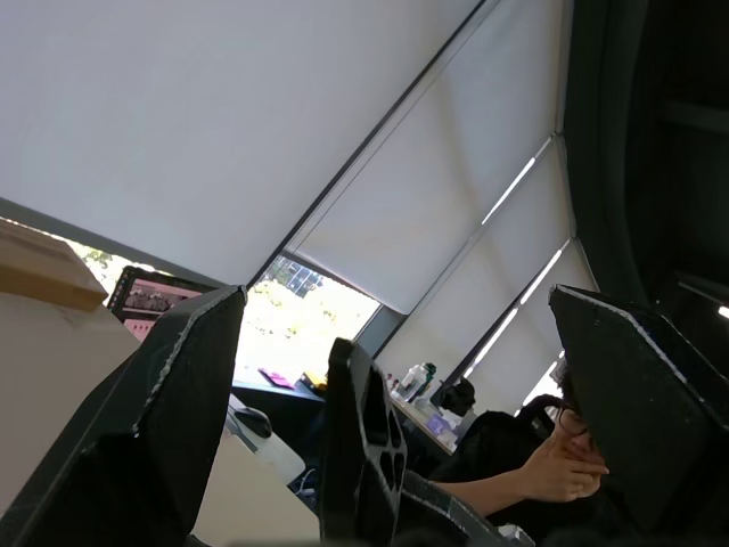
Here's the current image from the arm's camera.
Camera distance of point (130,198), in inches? approx. 31.8 inches
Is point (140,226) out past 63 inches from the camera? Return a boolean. false
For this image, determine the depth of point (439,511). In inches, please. approx. 5.2 inches
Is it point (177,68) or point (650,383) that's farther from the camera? point (177,68)
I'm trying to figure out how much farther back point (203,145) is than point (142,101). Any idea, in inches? approx. 5.7 inches
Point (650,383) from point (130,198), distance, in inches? approx. 34.8 inches
